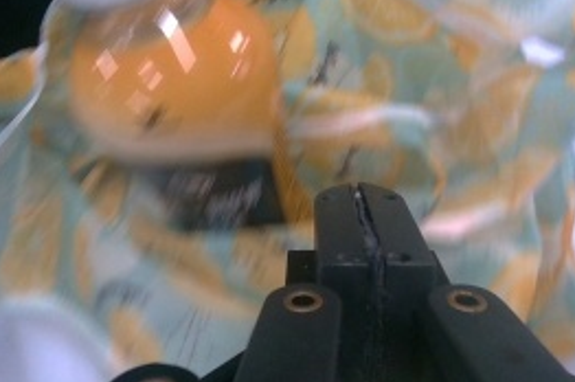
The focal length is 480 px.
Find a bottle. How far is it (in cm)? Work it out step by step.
Location: (174, 82)
Edges: (72, 98), (272, 49)
Size in pixels = sqrt((272 - 72)^2 + (98 - 49)^2) = 206 px
Actual size: about 5.5 cm
Depth = focal length * actual size / size in pixels = 480 * 5.5 / 206 = 12.8 cm
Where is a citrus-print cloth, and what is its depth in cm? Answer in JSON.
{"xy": [459, 53], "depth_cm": 18.0}
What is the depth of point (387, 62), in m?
0.204
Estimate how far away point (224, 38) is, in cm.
12.0
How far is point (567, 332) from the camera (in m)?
0.160
